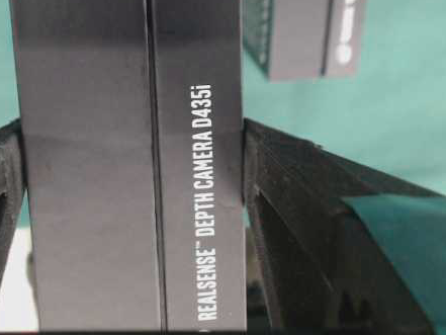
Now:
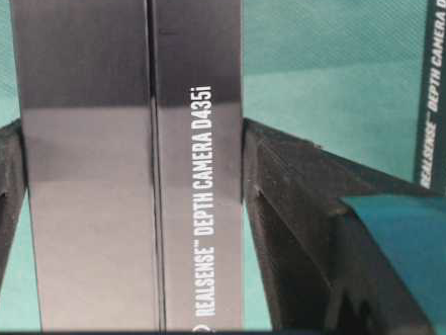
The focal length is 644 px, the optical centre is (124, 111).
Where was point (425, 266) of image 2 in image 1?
on the gripper
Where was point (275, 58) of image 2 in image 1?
out of view
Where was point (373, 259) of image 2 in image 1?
on the gripper
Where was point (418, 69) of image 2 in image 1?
out of view
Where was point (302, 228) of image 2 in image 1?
on the gripper
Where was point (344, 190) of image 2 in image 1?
on the gripper
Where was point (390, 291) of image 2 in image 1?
on the gripper
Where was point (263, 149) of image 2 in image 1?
on the gripper
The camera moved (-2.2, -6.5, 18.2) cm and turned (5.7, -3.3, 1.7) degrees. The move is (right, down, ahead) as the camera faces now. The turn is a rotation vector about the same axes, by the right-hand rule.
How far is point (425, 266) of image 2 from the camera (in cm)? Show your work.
Match in image 1: it moves with the camera, so can't triangulate
Depth ≈ 8.9 cm
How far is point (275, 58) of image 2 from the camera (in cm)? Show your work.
Match in image 1: out of view, so can't triangulate
Depth ≈ 24.7 cm
